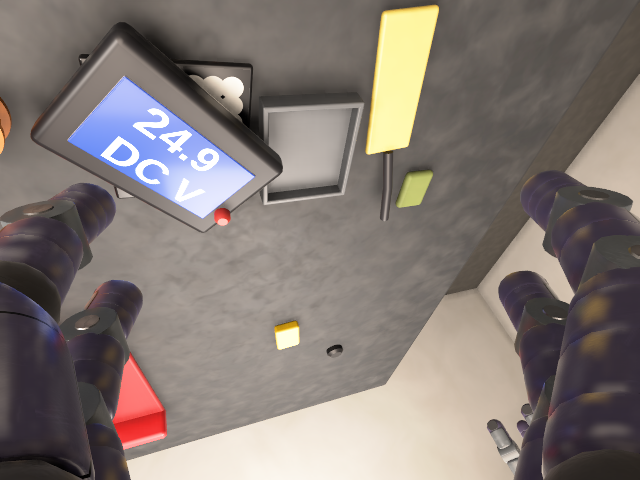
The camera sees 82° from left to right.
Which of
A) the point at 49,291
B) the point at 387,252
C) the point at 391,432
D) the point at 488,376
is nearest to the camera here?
the point at 49,291

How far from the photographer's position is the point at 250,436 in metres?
1.932

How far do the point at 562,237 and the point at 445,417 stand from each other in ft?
7.677

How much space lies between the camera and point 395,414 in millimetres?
2091

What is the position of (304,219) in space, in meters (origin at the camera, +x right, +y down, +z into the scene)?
(-0.021, -0.027, 0.490)

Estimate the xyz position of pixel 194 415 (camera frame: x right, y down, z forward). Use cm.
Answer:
(-30.4, 42.5, 89.7)

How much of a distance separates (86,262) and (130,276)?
38.8 cm

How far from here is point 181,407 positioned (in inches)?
32.91

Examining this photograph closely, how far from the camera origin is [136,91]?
268 mm

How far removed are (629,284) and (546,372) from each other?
0.176 feet

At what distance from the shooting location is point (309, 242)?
530 mm

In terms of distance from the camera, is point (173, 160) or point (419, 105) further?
point (419, 105)

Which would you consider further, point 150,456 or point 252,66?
point 150,456

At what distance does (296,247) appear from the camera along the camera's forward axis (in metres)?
0.529

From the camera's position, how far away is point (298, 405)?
1.093m

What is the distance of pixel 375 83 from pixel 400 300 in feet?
1.652

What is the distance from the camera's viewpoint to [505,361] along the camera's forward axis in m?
2.389

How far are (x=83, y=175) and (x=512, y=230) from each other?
237.1 cm

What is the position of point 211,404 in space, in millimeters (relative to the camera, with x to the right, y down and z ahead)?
(-257, 390, 878)

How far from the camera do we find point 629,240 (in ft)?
0.276

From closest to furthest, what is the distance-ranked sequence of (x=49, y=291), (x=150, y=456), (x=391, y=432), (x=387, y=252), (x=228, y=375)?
(x=49, y=291), (x=387, y=252), (x=228, y=375), (x=150, y=456), (x=391, y=432)

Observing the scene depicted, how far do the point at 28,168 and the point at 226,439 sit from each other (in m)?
1.936
